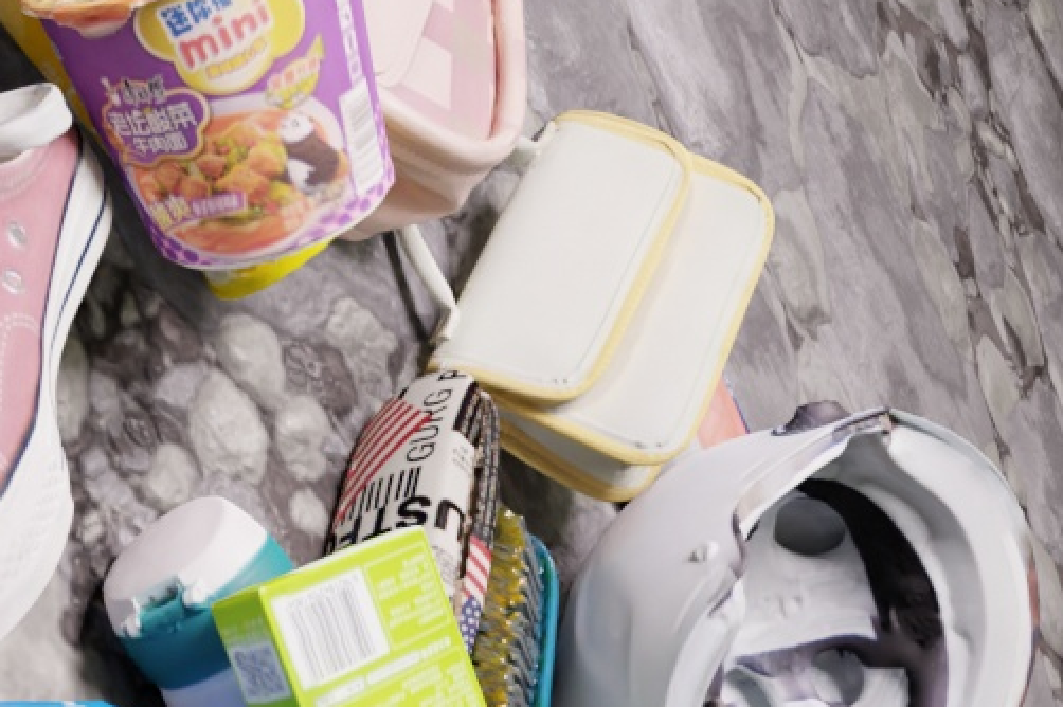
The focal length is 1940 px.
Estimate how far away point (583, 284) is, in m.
0.844
